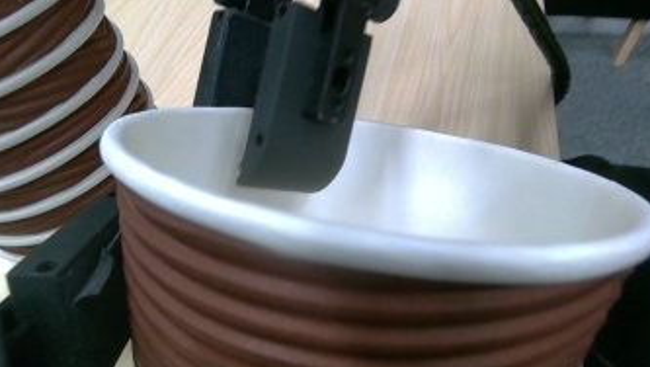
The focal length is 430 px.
What's the distance from my viewpoint to the point at (391, 36)?
351 millimetres

Distance from the point at (61, 184) to the point at (282, 127)?
96 millimetres

Range to the point at (190, 98)?
323 millimetres

Can you measure the point at (323, 159) to the point at (190, 98)?
254 millimetres

How much distance separates the camera from the point at (61, 184)?
141 millimetres

Does the camera see the point at (323, 159) at a greater distance than the point at (233, 321)? Reply YES or NO.
YES

Where along the depth axis is the point at (325, 180), counting from the camera?
98 millimetres

